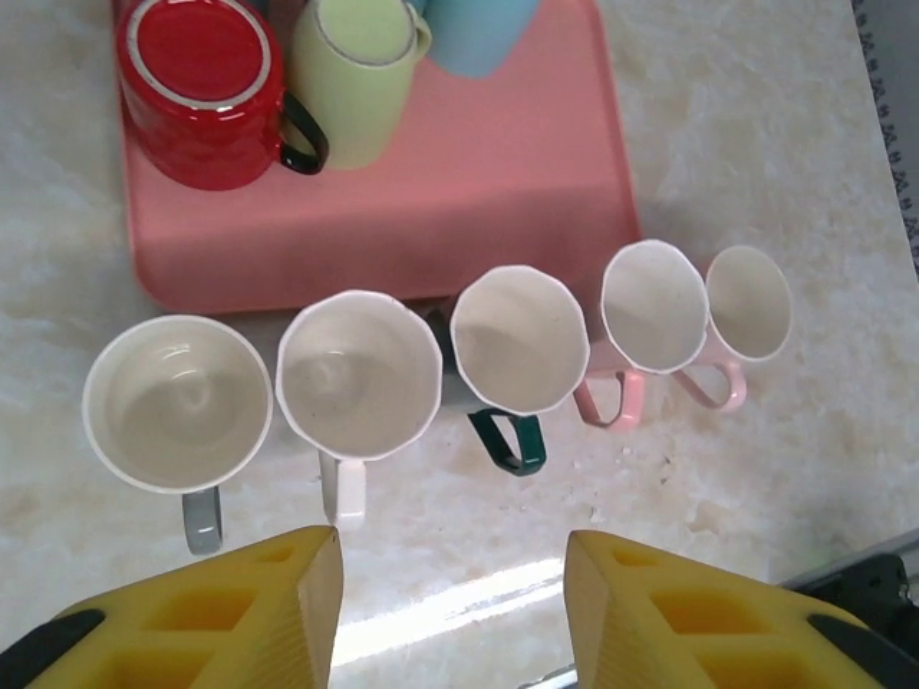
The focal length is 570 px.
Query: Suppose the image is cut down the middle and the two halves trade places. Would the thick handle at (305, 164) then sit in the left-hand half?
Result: no
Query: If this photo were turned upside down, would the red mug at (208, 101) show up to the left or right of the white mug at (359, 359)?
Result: right
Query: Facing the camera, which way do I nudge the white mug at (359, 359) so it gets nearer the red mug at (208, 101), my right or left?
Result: right
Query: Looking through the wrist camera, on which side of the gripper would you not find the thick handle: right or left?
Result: right
